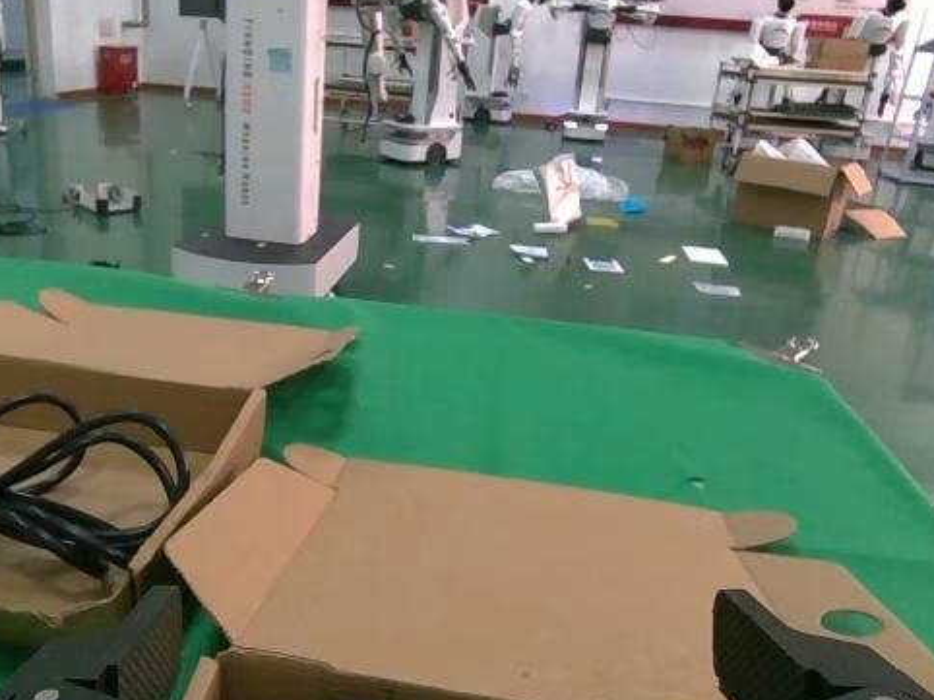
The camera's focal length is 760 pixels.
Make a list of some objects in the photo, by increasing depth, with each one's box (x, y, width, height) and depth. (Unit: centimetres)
1. open cardboard box: [732, 153, 173, 86], 429.5 cm
2. clear plastic bag: [492, 165, 138, 39], 471.6 cm
3. red box: [97, 47, 41, 48], 683.0 cm

